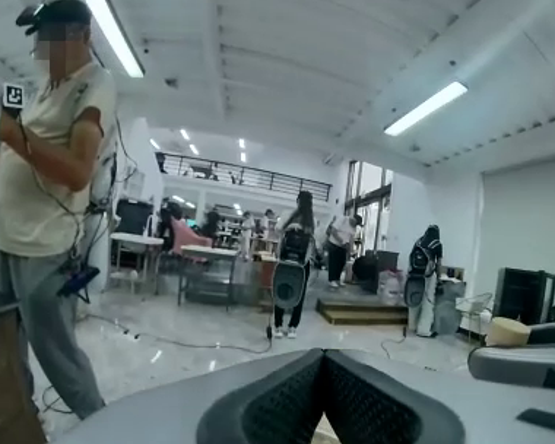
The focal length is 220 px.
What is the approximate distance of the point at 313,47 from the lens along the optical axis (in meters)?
1.827

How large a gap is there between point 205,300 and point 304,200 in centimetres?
194.6

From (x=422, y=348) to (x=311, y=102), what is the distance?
10.941ft

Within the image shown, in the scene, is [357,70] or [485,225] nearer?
[357,70]

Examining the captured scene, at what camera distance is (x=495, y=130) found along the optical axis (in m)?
1.941

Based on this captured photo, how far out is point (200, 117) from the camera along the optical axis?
3.246m

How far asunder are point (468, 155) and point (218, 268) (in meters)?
4.345

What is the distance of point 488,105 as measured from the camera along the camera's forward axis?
65.10 inches

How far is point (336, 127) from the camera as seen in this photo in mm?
3181

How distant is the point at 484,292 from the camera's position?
7.275ft

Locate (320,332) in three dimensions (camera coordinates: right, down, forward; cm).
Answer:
(46.7, 128.2, 233.3)

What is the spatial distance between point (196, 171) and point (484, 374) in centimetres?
572.9

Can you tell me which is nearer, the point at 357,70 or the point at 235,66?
the point at 357,70

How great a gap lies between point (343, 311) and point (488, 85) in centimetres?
330.8

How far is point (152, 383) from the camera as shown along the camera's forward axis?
1115 millimetres

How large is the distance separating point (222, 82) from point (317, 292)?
3.393m

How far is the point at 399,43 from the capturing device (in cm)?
146.0

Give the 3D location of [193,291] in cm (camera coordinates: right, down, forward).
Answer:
(-116.4, 92.0, 291.2)

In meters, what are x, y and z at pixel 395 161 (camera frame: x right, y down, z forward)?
(2.037, -1.122, 3.502)

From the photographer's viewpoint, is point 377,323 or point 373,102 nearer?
point 373,102

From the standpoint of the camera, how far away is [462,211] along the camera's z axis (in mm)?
2737
